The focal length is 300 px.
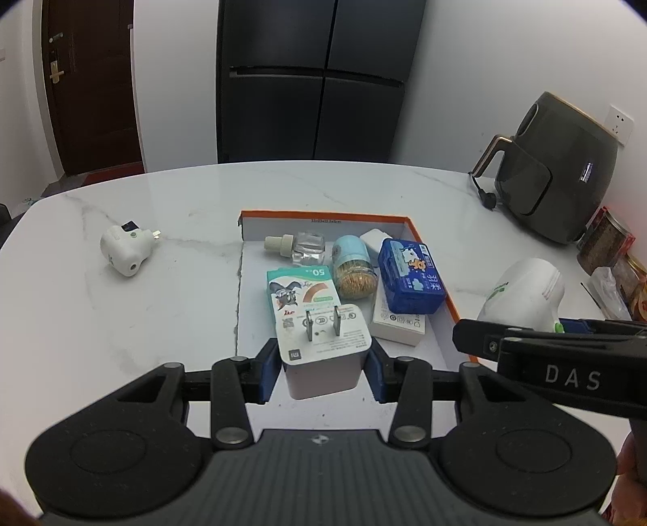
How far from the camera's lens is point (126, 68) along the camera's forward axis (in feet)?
4.292

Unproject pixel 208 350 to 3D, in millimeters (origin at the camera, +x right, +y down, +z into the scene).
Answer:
(-116, 75, 286)

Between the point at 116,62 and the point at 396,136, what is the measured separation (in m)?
1.889

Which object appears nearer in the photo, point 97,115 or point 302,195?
point 302,195

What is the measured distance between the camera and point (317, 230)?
0.404 meters

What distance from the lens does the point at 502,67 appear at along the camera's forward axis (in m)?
0.698

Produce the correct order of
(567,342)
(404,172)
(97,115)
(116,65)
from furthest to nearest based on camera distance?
(97,115)
(116,65)
(404,172)
(567,342)

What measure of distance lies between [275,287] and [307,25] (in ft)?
3.883

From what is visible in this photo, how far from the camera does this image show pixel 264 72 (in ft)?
3.394

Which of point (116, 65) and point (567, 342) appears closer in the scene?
point (567, 342)

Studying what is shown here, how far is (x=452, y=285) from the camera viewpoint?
0.401 meters

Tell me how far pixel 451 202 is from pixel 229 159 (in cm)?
108.3

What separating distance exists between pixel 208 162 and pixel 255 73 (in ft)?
1.495

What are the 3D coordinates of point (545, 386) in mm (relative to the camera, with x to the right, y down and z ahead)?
(76, 38, 78)

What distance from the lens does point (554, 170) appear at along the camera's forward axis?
441 millimetres

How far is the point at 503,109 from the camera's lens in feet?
2.531

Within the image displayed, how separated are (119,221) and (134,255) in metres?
0.149

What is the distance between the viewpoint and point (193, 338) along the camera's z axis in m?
0.292

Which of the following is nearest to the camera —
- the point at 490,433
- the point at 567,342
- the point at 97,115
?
the point at 490,433

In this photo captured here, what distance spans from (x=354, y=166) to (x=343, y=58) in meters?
0.830

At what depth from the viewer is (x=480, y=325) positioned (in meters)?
0.139

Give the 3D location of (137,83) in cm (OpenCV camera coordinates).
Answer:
(-74.5, -77.7, 85.3)

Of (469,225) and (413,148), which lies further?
(413,148)
